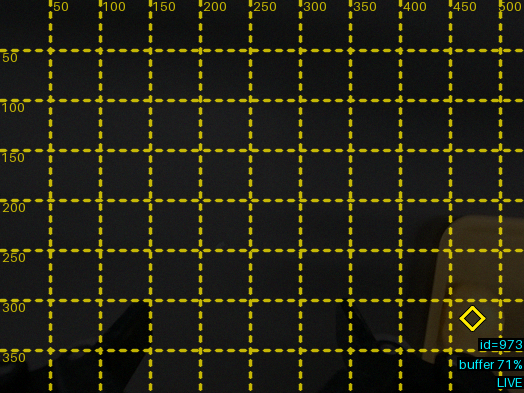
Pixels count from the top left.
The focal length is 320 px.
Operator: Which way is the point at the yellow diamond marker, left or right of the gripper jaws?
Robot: right
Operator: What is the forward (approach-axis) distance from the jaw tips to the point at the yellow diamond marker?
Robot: 19.2 centimeters
